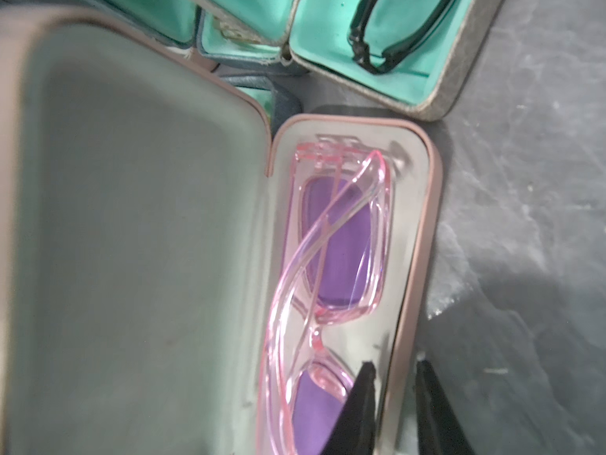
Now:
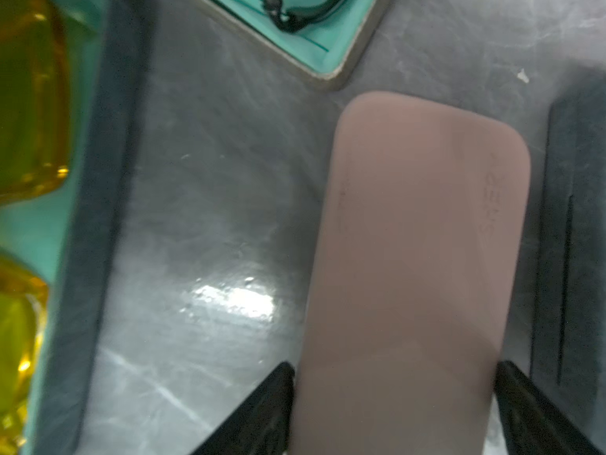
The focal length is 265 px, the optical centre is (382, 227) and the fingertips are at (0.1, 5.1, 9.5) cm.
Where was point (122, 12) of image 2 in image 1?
[280, 103]
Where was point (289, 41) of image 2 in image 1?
[385, 81]
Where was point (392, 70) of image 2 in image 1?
[515, 71]
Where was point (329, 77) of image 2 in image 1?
[422, 107]
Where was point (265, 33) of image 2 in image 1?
[364, 82]
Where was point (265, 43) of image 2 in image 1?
[364, 91]
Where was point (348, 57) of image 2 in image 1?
[445, 76]
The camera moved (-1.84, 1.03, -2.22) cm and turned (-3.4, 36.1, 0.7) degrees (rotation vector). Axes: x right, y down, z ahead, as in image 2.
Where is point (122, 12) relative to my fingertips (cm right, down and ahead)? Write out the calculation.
Match in image 1: (280, 103)
Lens distortion: small
Corrected for the turn = (280, 103) rotated by (3.4, -36.1, -0.7) degrees = (-49, -17)
Disparity in x = -49 - 122 = -171 px
Pixels from centre = -49 - 382 = -431 px
Depth = (focal length * move right - pixels from centre * move ahead) / disparity = (265 * (-1.84) - (-431) * (-2.22)) / (-171) = (-487.6 - 956.82) / (-171) = -1444.42 / (-171) = 8.4 cm
Right of the camera ~ -8.4 cm
Down from the camera ~ -6.4 cm
Offset = (right, down, depth) - fingertips = (-8.4, -6.4, 8.4) - (0.1, 5.1, 9.5) = (-8.5, -11.5, -1.1) cm
Between the fingers? no
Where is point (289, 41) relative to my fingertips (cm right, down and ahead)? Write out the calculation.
Match in image 1: (385, 81)
Lens distortion: small
Corrected for the turn = (385, 81) rotated by (3.4, -36.1, -0.7) degrees = (186, 23)
Disparity in x = 186 - 289 = -103 px
Pixels from centre = 186 - 382 = -196 px
Depth = (focal length * move right - pixels from centre * move ahead) / disparity = (265 * (-1.84) - (-196) * (-2.22)) / (-103) = (-487.6 - 435.12) / (-103) = -922.72 / (-103) = 9.0 cm
Right of the camera ~ -3.2 cm
Down from the camera ~ -5.9 cm
Offset = (right, down, depth) - fingertips = (-3.2, -5.9, 9.0) - (0.1, 5.1, 9.5) = (-3.3, -11.0, -0.5) cm
Between the fingers? no
